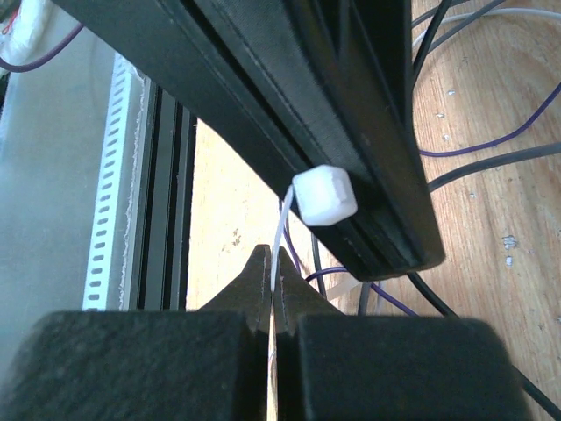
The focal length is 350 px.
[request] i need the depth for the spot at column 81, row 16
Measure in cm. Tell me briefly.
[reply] 5.5 centimetres.
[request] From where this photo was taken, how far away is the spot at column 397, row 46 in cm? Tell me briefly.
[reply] Depth: 7.3 centimetres.
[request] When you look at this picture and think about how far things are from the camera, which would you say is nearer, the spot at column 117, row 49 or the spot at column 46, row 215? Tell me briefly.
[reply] The spot at column 117, row 49 is nearer.
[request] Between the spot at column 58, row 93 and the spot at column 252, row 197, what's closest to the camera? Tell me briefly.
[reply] That would be the spot at column 252, row 197.
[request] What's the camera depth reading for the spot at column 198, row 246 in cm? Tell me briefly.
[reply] Its depth is about 23.1 centimetres.
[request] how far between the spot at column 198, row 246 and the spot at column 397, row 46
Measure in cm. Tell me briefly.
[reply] roughly 18.7 centimetres
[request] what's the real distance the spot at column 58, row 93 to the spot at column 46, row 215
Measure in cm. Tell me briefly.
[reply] Close to 15.9 centimetres.
